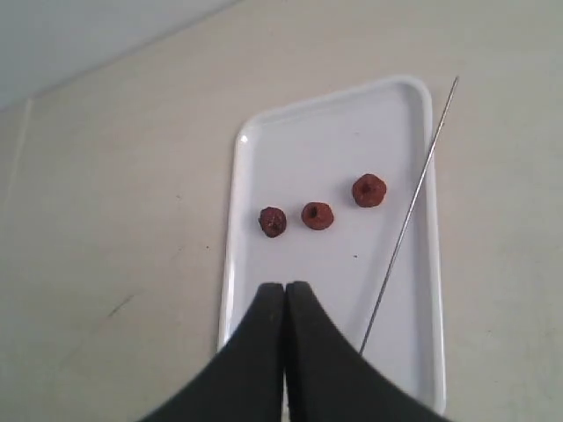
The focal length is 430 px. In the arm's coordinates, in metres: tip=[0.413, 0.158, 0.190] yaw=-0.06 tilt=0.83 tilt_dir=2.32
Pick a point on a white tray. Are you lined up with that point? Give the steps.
White tray: pixel (302, 153)
Where the gripper would land if lowered straight down: (477, 296)
Offset right in the image ≈ -0.142 m
Offset up in the image ≈ 0.121 m
Image right, in the arm's axes = (cos(yaw), sin(yaw)) = (cos(-0.06), sin(-0.06)) = (0.998, -0.060)
Image up, in the arm's axes = (-sin(yaw), cos(yaw)) = (0.060, 0.998)
Move = offset right * image right + offset up * image up = -0.142 * (0.998, -0.060) + 0.121 * (0.060, 0.998) = (-0.134, 0.129) m
Target = tip + move = (0.413, 0.158) + (-0.134, 0.129) = (0.279, 0.287) m
Distance to move = sqrt((-0.134)^2 + 0.129^2) = 0.186 m
Lined up (within 0.02 m)? 0.186 >= 0.02, so no
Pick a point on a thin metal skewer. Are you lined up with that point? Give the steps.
Thin metal skewer: pixel (438, 129)
Where the gripper would land if lowered straight down: (477, 296)
Offset right in the image ≈ -0.021 m
Offset up in the image ≈ 0.120 m
Image right, in the arm's axes = (cos(yaw), sin(yaw)) = (cos(-0.06), sin(-0.06)) = (0.998, -0.060)
Image up, in the arm's axes = (-sin(yaw), cos(yaw)) = (0.060, 0.998)
Move = offset right * image right + offset up * image up = -0.021 * (0.998, -0.060) + 0.120 * (0.060, 0.998) = (-0.014, 0.121) m
Target = tip + move = (0.413, 0.158) + (-0.014, 0.121) = (0.399, 0.279) m
Distance to move = sqrt((-0.014)^2 + 0.121^2) = 0.122 m
Lined up (within 0.02 m)? 0.122 >= 0.02, so no
